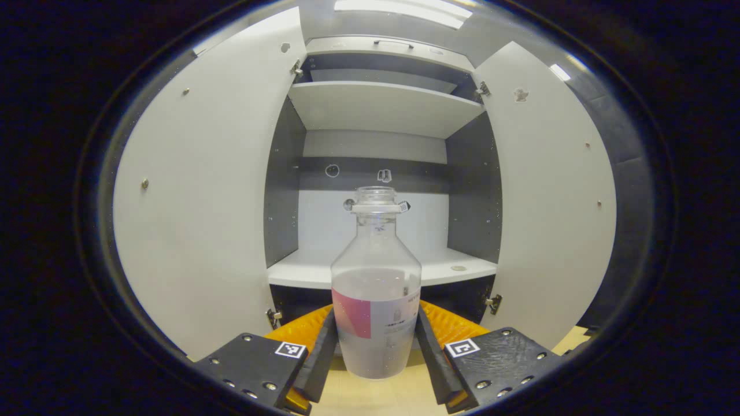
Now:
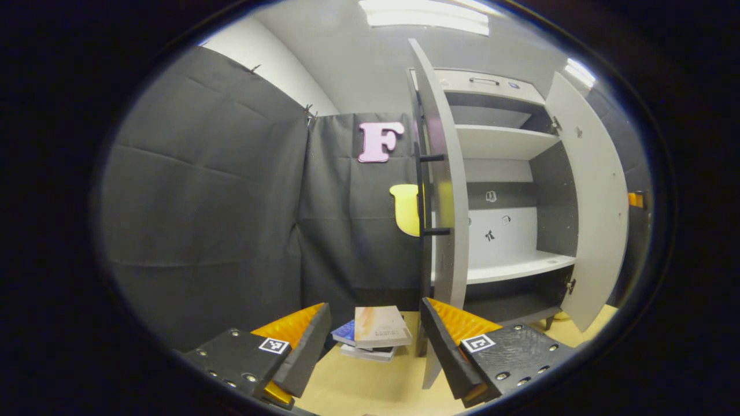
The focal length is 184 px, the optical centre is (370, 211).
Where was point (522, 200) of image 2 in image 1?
[430, 184]
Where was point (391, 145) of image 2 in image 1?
hidden
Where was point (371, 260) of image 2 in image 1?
hidden
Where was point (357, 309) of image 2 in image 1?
hidden
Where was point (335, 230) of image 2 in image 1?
hidden
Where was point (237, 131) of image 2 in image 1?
out of view
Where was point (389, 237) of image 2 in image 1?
hidden
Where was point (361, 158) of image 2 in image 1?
hidden
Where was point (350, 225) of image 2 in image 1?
hidden
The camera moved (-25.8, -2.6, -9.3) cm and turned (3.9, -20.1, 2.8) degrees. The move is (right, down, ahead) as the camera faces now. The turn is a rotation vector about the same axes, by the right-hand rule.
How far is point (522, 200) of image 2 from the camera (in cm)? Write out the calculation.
Match in image 1: (430, 184)
Lens distortion: too large to triangulate
Estimated depth ≈ 59.2 cm
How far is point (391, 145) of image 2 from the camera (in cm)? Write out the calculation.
Match in image 1: hidden, so can't triangulate
Estimated depth ≈ 108.5 cm
